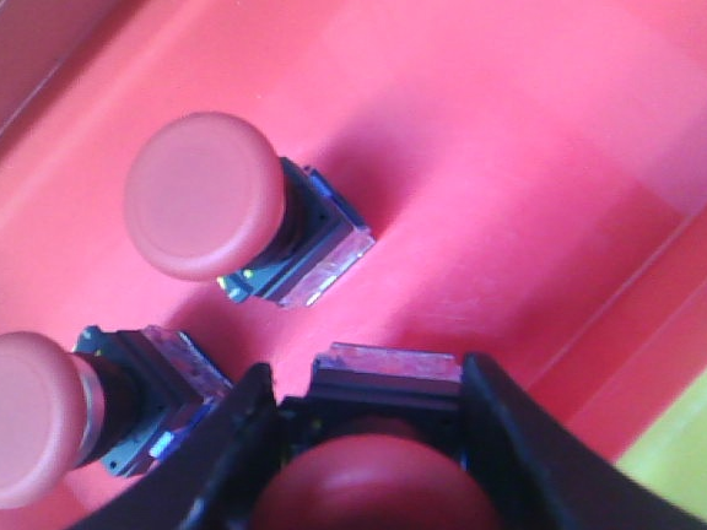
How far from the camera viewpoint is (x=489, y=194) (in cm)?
19.0

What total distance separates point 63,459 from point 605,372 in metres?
0.13

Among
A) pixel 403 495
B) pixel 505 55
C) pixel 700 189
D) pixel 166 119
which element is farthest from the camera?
pixel 166 119

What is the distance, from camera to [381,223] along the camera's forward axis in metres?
0.20

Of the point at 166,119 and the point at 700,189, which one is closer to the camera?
the point at 700,189

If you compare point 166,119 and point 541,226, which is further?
point 166,119

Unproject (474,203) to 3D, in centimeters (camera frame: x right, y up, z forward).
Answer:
(3.8, 2.0, 19.1)

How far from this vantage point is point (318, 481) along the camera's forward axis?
80 millimetres

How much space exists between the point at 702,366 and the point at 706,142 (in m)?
0.07

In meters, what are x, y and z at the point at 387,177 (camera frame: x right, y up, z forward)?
(0.011, 0.029, 0.200)

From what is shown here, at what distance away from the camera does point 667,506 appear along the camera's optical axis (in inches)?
2.66

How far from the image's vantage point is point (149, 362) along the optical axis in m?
0.18

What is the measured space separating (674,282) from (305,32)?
147mm

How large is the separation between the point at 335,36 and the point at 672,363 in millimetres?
149

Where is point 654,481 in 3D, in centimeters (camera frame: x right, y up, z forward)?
(8.3, -6.0, 16.9)

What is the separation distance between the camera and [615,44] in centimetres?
18.5

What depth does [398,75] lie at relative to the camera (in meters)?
0.20

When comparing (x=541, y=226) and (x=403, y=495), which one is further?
(x=541, y=226)

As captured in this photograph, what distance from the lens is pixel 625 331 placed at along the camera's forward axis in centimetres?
15.7

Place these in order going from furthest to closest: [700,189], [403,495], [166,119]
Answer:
[166,119] > [700,189] > [403,495]

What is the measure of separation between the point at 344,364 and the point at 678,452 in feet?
0.37

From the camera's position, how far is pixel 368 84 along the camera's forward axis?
206 millimetres
